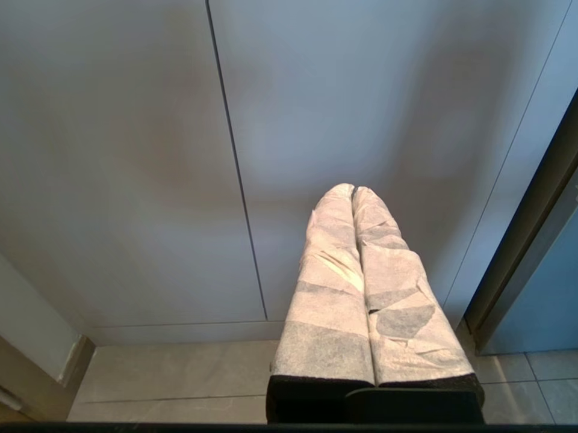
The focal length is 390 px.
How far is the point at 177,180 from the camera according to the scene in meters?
0.680

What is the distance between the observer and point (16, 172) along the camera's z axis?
65.8 cm

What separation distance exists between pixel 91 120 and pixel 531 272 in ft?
2.731

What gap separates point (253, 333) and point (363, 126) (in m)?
0.694

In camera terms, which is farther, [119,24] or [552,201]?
[552,201]

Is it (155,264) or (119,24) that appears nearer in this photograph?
(119,24)

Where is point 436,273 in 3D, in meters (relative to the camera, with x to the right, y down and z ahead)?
(0.343, 0.132, 0.880)

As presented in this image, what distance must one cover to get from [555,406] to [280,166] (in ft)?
3.050

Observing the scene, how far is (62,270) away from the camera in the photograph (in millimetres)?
849

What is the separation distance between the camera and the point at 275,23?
495 mm

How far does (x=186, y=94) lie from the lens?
56.4cm

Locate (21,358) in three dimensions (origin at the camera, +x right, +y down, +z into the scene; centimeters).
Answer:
(-55.0, 29.4, 84.0)

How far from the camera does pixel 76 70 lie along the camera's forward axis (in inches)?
21.14

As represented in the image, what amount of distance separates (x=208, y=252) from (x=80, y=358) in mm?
522

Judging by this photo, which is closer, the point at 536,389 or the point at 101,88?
the point at 101,88

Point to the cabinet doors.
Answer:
(112, 151)

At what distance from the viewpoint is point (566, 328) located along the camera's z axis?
915mm

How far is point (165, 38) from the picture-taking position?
20.04 inches
